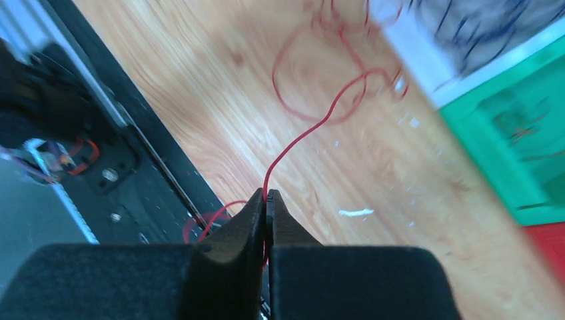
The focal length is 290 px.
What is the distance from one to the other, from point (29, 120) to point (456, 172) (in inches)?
15.72

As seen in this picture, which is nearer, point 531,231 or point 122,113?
point 531,231

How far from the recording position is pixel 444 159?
0.280 meters

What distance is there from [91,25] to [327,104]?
30.8cm

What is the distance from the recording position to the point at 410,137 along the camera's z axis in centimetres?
28.6

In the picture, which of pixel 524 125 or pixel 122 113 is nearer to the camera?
pixel 524 125

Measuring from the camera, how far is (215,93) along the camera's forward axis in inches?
12.72

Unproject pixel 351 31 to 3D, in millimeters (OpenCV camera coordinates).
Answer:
(75, -132, 297)

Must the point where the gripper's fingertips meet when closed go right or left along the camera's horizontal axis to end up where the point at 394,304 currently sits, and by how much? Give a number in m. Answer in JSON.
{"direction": "right", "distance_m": 0.018}

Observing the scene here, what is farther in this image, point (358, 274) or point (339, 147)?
point (339, 147)

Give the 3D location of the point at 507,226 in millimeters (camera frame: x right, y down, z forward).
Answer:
(217, 65, 270)

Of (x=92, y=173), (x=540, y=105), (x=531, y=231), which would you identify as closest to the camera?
(x=531, y=231)

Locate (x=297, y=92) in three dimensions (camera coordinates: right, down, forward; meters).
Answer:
(0.019, -0.070, 0.307)

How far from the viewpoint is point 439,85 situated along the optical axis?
0.247 meters

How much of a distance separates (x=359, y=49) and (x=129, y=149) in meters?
0.281

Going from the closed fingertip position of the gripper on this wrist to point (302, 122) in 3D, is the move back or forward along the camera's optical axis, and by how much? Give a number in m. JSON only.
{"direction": "forward", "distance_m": 0.157}

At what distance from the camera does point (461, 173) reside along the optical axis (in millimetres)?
278

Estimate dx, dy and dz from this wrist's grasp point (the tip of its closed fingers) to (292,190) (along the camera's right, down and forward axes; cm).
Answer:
(2.0, 1.5, 15.8)

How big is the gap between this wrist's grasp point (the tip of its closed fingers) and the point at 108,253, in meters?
0.117

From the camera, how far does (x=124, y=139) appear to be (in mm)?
339

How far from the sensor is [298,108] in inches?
12.07

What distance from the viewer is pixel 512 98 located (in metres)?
0.265

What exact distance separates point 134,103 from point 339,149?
0.259 metres

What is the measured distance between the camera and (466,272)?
0.907 ft

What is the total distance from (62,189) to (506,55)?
1.554ft

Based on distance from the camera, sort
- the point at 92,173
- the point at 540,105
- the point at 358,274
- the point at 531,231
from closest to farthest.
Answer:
1. the point at 358,274
2. the point at 531,231
3. the point at 540,105
4. the point at 92,173

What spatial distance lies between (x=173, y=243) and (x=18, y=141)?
0.179 meters
